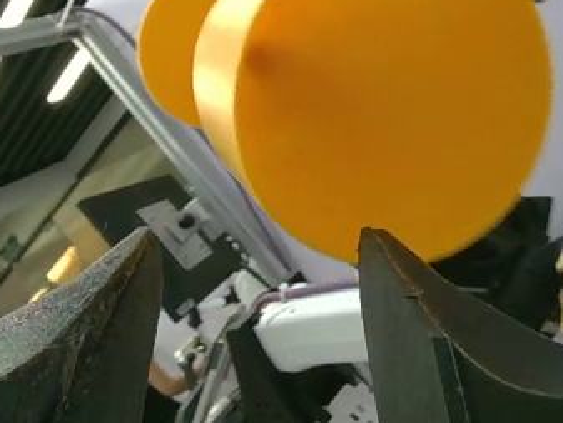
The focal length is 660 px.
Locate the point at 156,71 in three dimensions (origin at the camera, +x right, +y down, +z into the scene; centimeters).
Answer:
(-5.4, -6.0, 27.6)

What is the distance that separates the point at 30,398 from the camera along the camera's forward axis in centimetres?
6.8

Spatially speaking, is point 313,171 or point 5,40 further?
point 5,40

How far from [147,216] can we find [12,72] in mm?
2730

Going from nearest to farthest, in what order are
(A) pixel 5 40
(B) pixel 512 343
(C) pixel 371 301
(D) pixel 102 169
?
(B) pixel 512 343 < (C) pixel 371 301 < (A) pixel 5 40 < (D) pixel 102 169

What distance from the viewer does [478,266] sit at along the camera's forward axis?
73.0cm

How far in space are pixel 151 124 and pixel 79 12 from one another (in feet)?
0.664

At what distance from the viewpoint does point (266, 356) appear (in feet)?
1.872

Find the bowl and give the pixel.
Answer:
(381, 84)

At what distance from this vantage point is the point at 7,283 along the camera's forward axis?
16.032ft

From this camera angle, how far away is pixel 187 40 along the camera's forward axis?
0.900ft

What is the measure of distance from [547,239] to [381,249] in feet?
2.210

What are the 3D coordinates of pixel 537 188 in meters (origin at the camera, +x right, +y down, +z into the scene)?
(0.290, -0.027, 0.743)

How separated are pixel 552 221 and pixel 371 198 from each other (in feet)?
2.049

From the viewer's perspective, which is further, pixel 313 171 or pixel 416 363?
pixel 313 171

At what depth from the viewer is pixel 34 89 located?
362.2 cm

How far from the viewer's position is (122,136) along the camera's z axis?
440.8cm

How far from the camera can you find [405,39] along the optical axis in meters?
0.184
